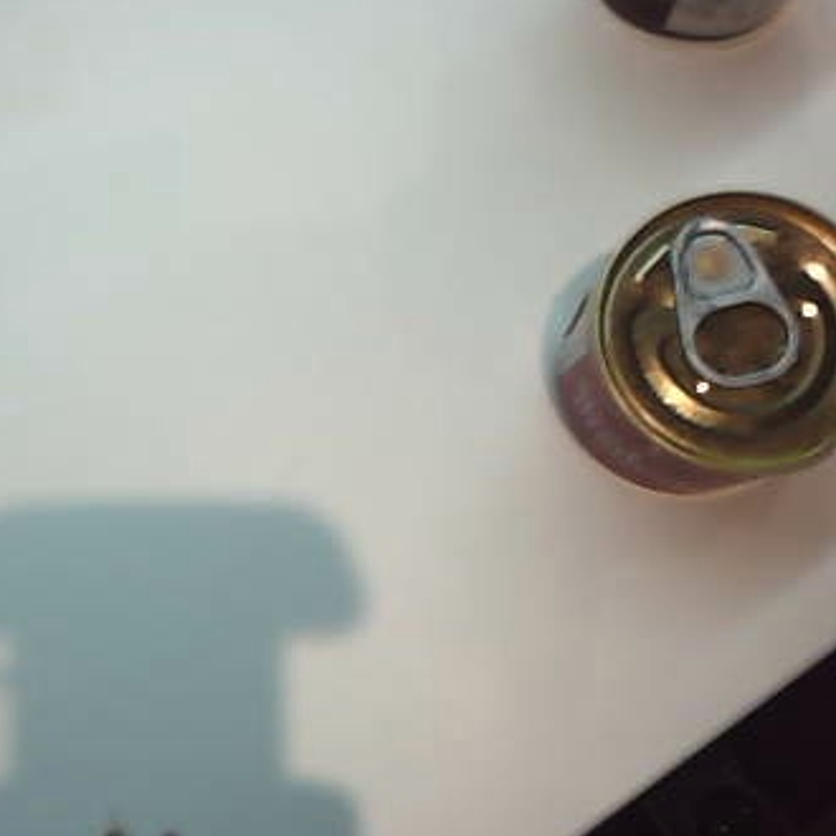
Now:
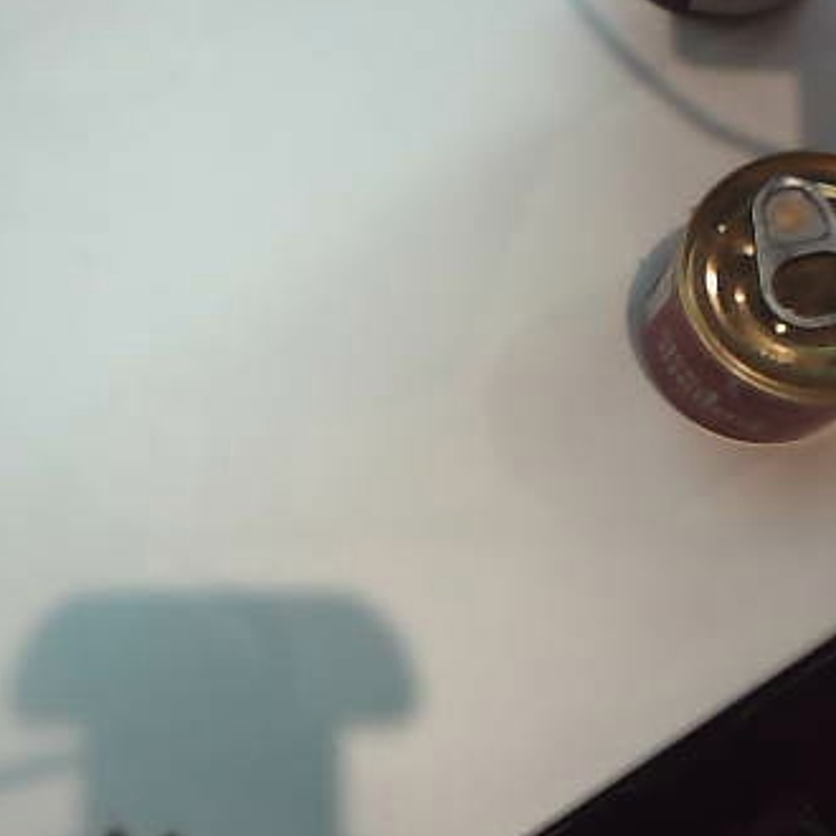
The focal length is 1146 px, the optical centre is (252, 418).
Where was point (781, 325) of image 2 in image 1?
[703, 384]
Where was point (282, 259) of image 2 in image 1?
[171, 296]
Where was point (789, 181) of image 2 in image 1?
[710, 224]
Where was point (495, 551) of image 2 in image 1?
[404, 617]
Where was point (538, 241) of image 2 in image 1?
[448, 274]
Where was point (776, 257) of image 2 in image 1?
[698, 309]
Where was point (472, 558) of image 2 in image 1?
[379, 626]
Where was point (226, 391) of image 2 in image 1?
[112, 445]
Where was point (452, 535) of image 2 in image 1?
[358, 601]
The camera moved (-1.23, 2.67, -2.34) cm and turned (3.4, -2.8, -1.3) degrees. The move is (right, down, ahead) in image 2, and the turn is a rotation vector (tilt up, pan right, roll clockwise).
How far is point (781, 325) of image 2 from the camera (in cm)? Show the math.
Same point in image 1: (703, 384)
Lens distortion: small
Without the rotation = (703, 384) rotated by (-3.4, 2.8, 1.3) degrees = (769, 463)
Parallax in y = 463 - 325 = 138 px
Pixels from centre = 463 - 418 = 45 px
Depth = (focal length * move down - pixels from centre * move ahead) / parallax = (1146 * 2.67 - 45 * (-2.34)) / 138 = (3059.82 - (-105.3)) / 138 = 3165.12 / 138 = 22.9 cm
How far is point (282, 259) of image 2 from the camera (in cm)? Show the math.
Same point in image 1: (171, 296)
Lens distortion: small
Without the rotation = (171, 296) rotated by (-3.4, 2.8, 1.3) degrees = (229, 363)
Parallax in y = 363 - 259 = 104 px
Pixels from centre = 363 - 418 = -55 px
Depth = (focal length * move down - pixels from centre * move ahead) / parallax = (1146 * 2.67 - (-55) * (-2.34)) / 104 = (3059.82 - 128.7) / 104 = 2931.12 / 104 = 28.2 cm
